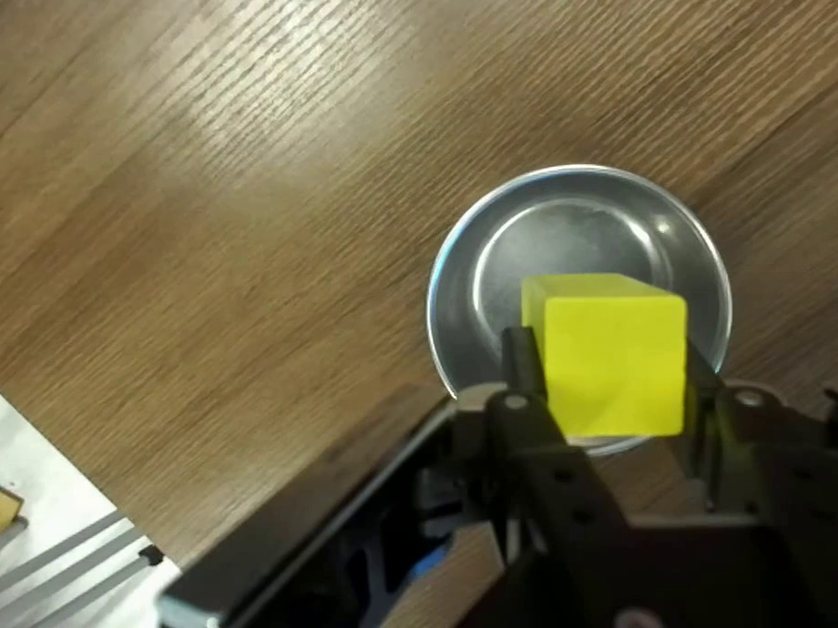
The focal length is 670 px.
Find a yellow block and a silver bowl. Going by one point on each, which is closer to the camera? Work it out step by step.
Yellow block: pixel (614, 369), depth: about 14.9 cm
Silver bowl: pixel (569, 236), depth: about 30.2 cm
Comparison: 14.9 < 30.2
Answer: yellow block
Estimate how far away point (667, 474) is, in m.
0.333
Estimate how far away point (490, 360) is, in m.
0.307
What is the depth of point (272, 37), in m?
0.290
